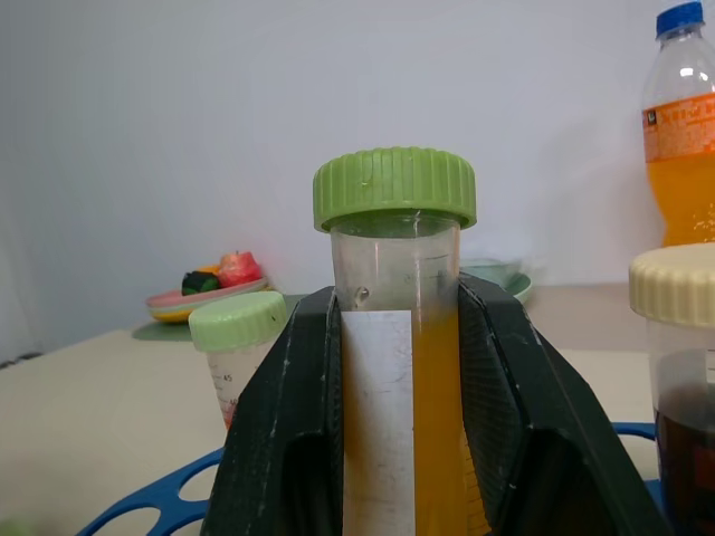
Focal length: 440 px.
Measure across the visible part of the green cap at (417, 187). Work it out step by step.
True span ≈ 3.2 cm
Opposite edges: (312, 190), (474, 186)
Apparent span = √((474 - 312)² + (190 - 186)²) = 162 px
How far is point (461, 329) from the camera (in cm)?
8.6
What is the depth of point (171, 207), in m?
0.819
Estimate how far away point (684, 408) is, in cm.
10.6
